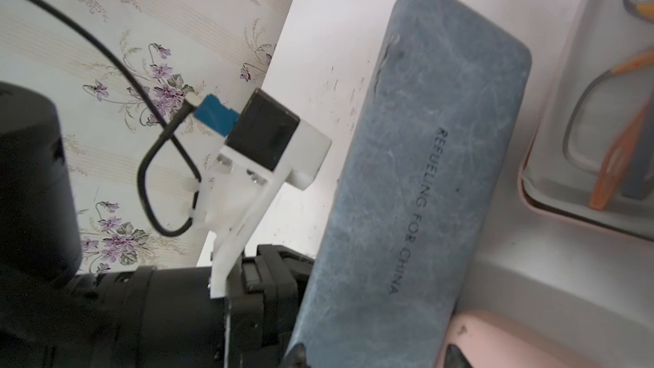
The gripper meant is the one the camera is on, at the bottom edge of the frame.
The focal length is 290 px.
1. Looking at the wrist feed, should the fingers be moved up or down to point at the open pink case at (613, 225)? Format: JSON
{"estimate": "up"}
2. How far must the jaws travel forward to reach the level of the open pink case at (613, 225), in mm? Format: JSON
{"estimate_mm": 45}
3. Is the tool tip left of the open pink case at (613, 225)? Format: JSON
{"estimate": true}
